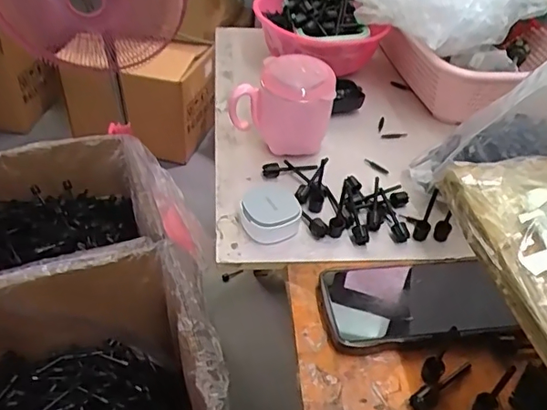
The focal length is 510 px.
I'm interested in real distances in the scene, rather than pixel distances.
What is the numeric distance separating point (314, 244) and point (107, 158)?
693mm

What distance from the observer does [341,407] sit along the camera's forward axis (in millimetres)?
372

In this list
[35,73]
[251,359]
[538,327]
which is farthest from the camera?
[35,73]

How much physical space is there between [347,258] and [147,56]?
0.701m

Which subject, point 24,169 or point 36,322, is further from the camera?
point 24,169

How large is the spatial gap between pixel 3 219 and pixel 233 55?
1.959ft

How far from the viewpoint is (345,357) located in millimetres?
402

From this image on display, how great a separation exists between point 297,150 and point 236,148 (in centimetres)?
7.2

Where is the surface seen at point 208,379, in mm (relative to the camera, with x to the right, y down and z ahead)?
(-83, 222, 651)

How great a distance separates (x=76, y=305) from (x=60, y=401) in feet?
0.503

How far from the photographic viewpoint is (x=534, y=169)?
0.347 m

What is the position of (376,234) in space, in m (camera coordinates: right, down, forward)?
(0.101, 0.029, 0.504)

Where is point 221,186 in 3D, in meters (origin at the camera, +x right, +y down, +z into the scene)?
(-0.055, -0.020, 0.544)

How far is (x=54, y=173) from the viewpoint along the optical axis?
1028mm

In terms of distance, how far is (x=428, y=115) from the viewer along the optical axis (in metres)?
0.670

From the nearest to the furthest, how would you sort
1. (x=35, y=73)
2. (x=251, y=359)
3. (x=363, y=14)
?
(x=363, y=14) → (x=251, y=359) → (x=35, y=73)

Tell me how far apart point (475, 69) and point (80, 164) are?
2.601ft

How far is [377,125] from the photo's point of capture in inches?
24.92

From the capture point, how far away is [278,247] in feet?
1.603

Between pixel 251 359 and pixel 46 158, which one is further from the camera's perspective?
pixel 251 359

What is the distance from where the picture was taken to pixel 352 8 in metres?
0.679

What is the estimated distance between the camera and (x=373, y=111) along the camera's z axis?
0.643 m

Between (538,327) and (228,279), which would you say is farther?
(228,279)
